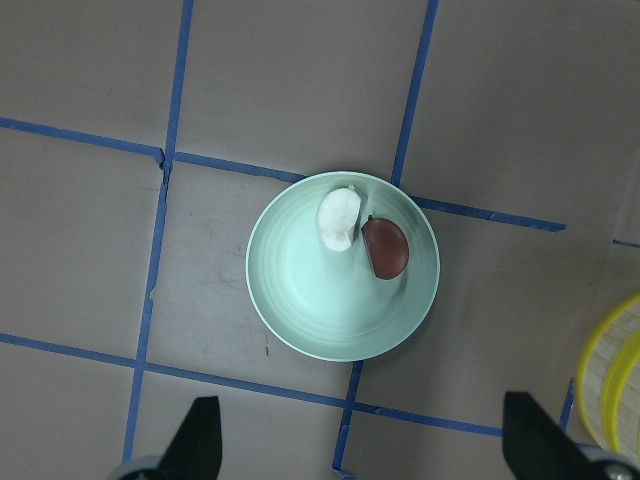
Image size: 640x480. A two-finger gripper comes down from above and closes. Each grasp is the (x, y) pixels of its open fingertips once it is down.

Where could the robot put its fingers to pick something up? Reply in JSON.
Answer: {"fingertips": [[358, 249], [413, 238]]}

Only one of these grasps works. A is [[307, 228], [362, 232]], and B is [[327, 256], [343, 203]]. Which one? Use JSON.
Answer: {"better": "A", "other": "too_narrow"}

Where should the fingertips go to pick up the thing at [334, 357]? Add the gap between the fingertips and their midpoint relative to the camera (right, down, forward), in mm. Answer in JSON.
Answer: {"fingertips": [[318, 249], [357, 249]], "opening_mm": 41, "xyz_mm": [16, 8, 488]}

